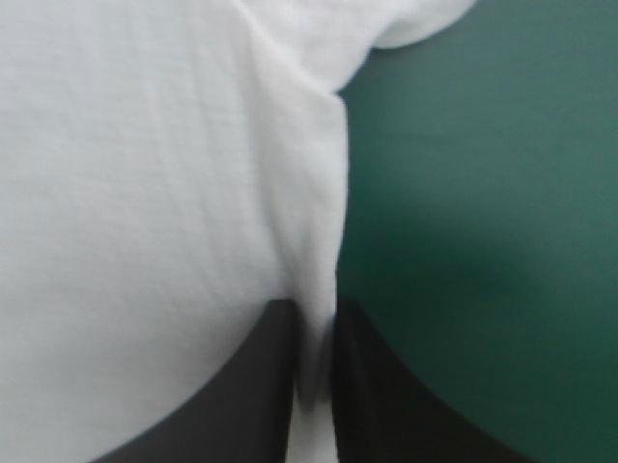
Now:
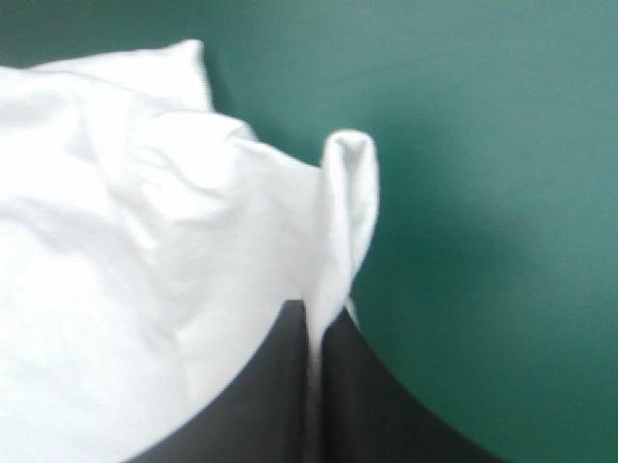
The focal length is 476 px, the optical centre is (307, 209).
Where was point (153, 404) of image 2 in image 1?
out of view
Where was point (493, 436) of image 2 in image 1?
out of view
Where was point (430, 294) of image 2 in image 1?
[514, 366]
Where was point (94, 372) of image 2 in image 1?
out of view
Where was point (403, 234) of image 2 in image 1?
[492, 280]
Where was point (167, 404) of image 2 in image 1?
out of view
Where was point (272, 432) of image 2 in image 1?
on the gripper
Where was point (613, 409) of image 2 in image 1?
out of view
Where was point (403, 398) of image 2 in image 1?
on the gripper
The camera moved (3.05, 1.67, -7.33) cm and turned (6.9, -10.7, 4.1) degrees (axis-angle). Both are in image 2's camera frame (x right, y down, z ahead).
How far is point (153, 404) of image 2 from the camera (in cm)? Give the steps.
Same point in image 1: out of view, so can't triangulate
Estimated depth ≈ 19.6 cm
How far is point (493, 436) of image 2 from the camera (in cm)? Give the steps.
Same point in image 1: out of view, so can't triangulate
Estimated depth ≈ 18.1 cm
